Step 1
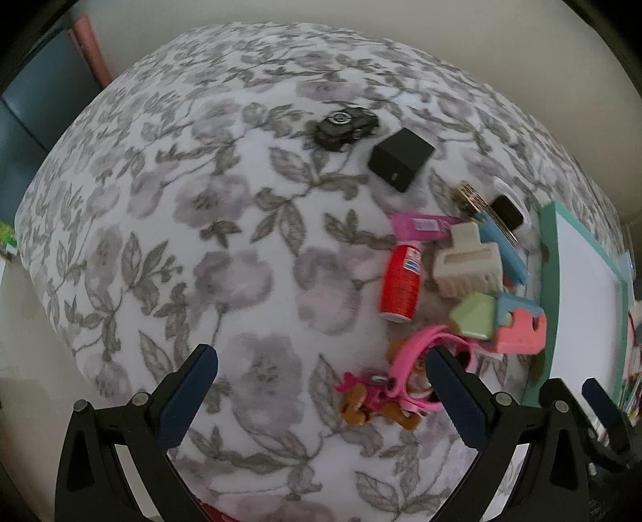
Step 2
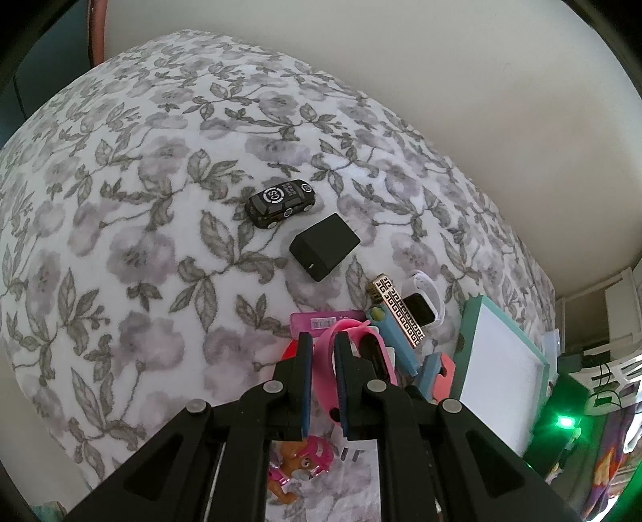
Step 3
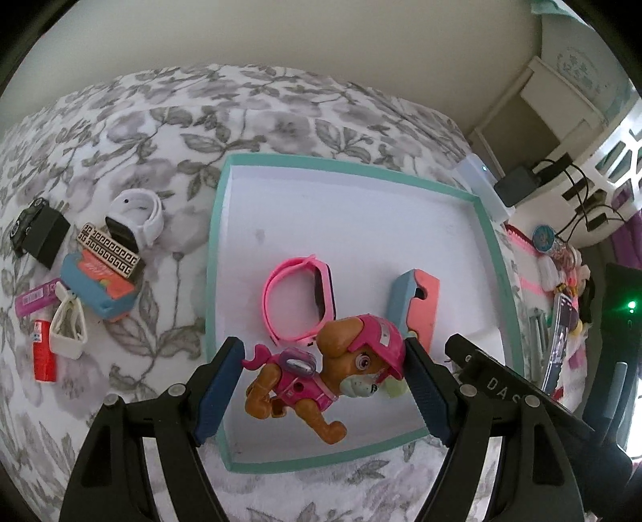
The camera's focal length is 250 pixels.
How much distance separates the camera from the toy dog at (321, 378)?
0.103m.
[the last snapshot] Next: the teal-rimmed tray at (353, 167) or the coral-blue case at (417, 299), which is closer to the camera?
The coral-blue case.
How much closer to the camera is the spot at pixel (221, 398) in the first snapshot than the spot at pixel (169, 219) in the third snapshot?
0.026m.
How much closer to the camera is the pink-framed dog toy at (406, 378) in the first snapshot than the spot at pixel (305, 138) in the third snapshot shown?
0.123m.
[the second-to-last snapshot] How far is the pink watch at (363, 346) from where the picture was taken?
0.138m.
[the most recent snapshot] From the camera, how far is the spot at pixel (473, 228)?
0.264m.
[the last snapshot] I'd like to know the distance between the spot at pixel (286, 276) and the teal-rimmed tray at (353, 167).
0.118m.
